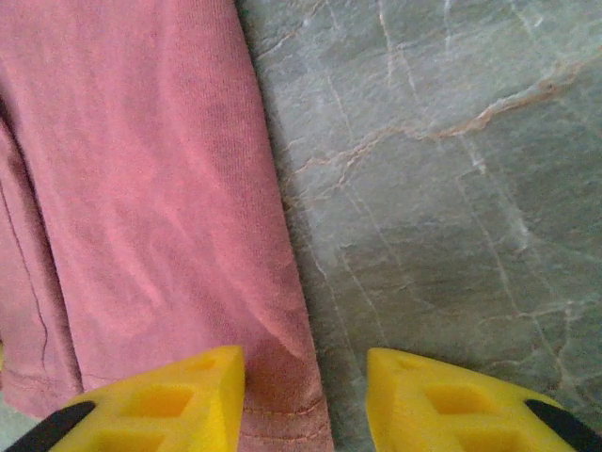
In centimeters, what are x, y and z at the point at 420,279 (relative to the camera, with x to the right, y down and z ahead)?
(2.5, 1.2, 8.0)

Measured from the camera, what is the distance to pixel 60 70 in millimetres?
129

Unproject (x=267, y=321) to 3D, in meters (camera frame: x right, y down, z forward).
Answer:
(-0.010, 0.025, 0.094)

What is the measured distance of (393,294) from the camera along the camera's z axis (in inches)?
3.29

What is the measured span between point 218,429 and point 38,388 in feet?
0.53

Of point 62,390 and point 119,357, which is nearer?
point 119,357

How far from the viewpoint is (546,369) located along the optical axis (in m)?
0.07

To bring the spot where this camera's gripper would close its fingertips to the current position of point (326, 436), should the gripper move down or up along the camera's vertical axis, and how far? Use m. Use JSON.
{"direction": "down", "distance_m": 0.022}

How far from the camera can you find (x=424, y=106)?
7.2 centimetres

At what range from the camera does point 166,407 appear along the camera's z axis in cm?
7.2

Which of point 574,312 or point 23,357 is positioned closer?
point 574,312

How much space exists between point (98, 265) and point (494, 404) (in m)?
0.13

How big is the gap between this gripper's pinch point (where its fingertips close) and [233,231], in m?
0.04

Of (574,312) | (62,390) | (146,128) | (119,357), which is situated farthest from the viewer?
(62,390)

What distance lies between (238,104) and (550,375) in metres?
0.09

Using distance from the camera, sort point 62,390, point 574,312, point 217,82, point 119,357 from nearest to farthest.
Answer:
point 574,312 < point 217,82 < point 119,357 < point 62,390

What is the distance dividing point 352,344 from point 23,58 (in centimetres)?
15.7

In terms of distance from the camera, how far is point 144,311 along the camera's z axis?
0.13m

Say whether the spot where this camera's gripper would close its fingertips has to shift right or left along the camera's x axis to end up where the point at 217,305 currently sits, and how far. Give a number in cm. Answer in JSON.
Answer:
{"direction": "left", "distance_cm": 2.5}

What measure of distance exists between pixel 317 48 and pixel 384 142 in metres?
0.03

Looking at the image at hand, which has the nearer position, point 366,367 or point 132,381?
point 132,381

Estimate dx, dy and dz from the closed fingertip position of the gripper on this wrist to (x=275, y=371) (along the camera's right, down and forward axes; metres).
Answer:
(-0.008, 0.004, 0.002)

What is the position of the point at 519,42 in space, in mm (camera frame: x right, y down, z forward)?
(37, -31, 62)

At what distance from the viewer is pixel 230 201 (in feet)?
0.31

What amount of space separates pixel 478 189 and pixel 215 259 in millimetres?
68

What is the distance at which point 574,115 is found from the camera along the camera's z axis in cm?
6.0

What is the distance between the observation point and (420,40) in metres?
0.07
